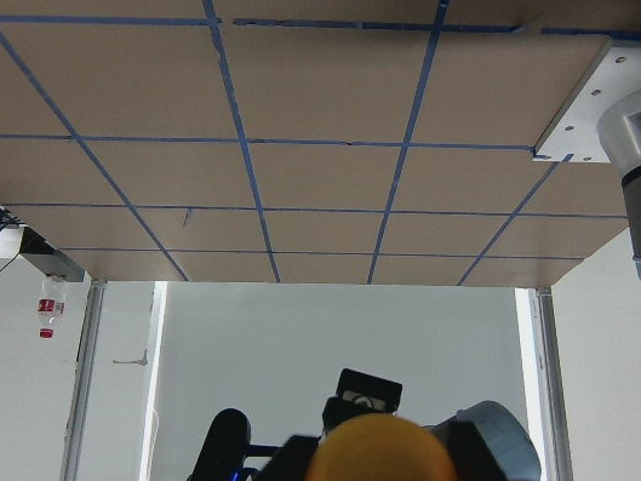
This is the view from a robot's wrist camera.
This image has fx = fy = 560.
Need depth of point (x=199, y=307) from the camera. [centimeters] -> 267.6 centimetres.
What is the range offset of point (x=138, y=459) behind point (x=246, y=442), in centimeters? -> 213.9 centimetres.
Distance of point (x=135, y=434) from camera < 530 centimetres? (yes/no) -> Yes.
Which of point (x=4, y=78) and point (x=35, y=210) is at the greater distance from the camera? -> Point (x=35, y=210).
